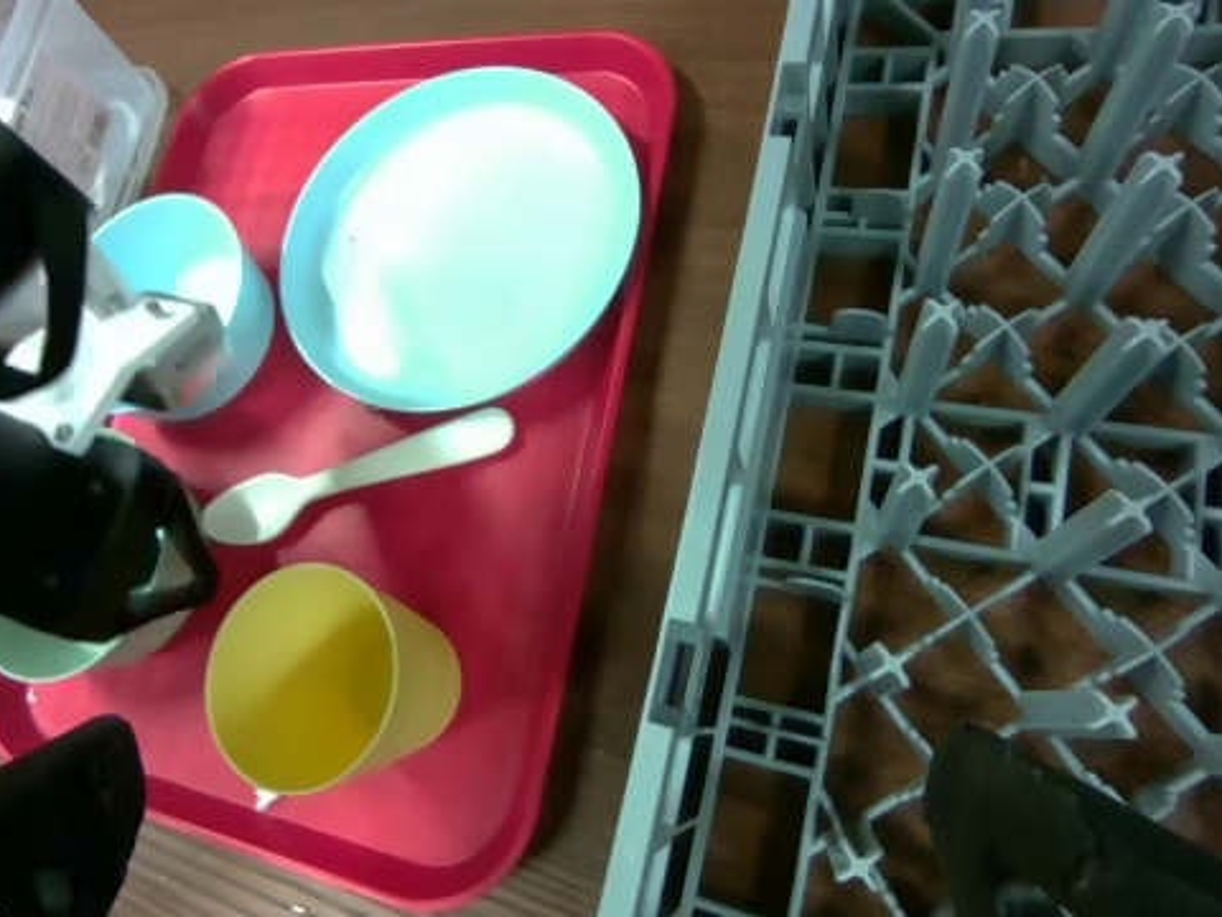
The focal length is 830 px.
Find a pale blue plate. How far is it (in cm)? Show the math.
Pixel: (459, 238)
Opposite edges: (323, 376), (596, 103)
Apparent size = sqrt((596 - 323)^2 + (376 - 103)^2) = 386 px
Actual size ≈ 18.6 cm
Distance from the camera = focal length * actual size / apparent size = 830 * 18.6 / 386 = 40.0 cm
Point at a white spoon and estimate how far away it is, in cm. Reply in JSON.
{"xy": [250, 513], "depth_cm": 39.3}
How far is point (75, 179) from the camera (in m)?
0.458
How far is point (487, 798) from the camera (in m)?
0.332
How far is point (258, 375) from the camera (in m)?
0.429
